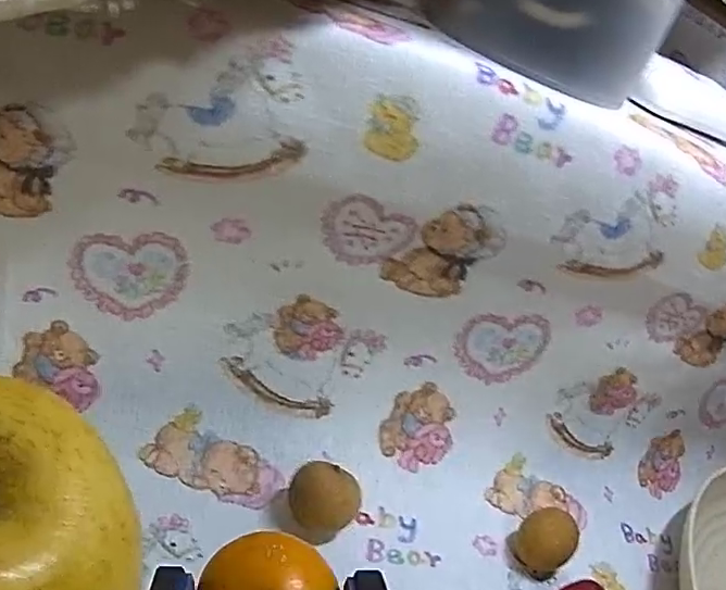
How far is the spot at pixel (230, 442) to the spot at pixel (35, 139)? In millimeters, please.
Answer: approx. 122 mm
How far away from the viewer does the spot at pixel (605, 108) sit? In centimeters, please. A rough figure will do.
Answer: approx. 21 cm
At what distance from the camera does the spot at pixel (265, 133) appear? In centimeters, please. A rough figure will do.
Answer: approx. 18 cm
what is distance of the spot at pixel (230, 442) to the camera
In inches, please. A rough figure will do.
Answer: approx. 9 in
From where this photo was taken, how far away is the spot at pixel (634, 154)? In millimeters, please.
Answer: approx. 205 mm
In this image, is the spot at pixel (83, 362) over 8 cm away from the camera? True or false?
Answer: true
